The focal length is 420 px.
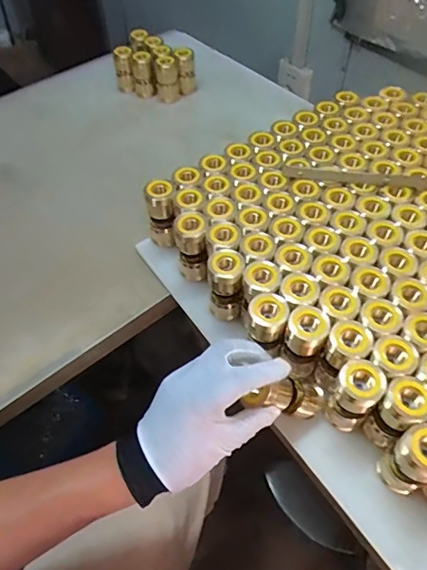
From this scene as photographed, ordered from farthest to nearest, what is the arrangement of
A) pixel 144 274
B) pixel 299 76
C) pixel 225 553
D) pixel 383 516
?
pixel 299 76 > pixel 225 553 > pixel 144 274 > pixel 383 516

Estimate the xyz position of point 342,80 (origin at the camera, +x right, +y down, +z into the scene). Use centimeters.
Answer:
(27.2, -43.3, 89.4)

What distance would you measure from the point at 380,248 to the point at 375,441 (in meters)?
0.205

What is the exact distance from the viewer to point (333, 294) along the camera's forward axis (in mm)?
435

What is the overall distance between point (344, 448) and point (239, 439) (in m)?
0.132

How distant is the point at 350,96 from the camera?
25.19 inches

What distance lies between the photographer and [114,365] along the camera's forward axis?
1147 millimetres

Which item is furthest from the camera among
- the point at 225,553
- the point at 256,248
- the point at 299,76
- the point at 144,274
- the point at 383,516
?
the point at 299,76

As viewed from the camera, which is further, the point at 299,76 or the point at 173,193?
the point at 299,76

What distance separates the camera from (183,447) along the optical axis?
355 mm

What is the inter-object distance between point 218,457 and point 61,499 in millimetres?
134

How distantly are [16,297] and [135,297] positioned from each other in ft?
0.675

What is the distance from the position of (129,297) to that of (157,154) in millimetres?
294

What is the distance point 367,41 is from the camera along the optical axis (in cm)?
80.3

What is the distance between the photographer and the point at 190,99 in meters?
0.825

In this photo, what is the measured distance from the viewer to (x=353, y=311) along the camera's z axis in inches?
16.81

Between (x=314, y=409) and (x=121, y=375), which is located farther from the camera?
(x=121, y=375)

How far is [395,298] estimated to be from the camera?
1.445 feet

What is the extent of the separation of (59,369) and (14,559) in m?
0.196

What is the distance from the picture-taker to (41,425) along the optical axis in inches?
44.05

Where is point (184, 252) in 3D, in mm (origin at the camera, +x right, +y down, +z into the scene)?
(-35, -39, 513)

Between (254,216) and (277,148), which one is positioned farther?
(277,148)

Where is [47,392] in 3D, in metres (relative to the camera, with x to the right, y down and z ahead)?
(-0.201, 0.130, 0.514)
